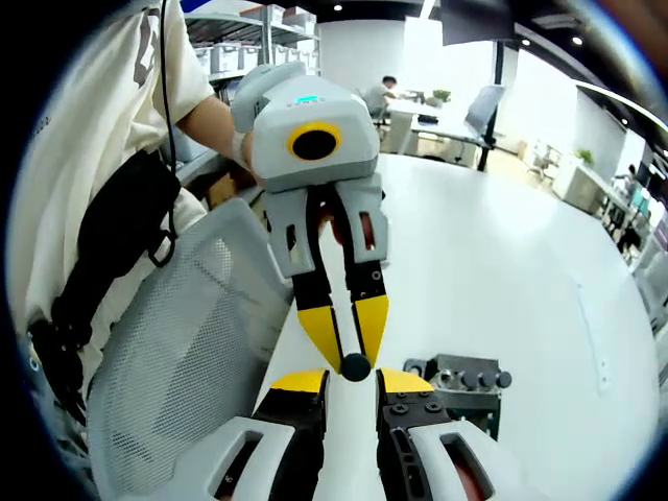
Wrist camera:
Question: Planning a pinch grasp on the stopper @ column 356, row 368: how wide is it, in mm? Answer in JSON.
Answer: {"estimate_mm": 17}

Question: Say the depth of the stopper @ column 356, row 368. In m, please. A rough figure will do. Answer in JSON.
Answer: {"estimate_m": 0.12}

